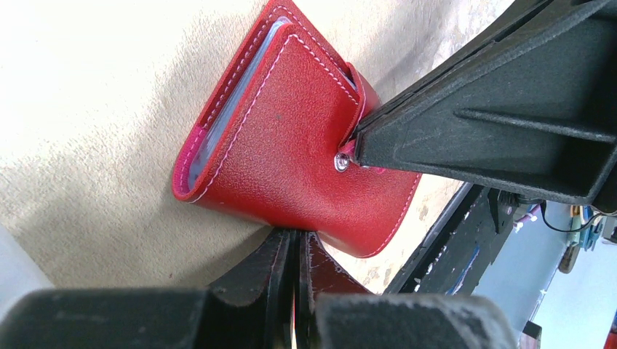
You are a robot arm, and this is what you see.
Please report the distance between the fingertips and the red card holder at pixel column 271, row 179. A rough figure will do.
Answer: approx 5 centimeters
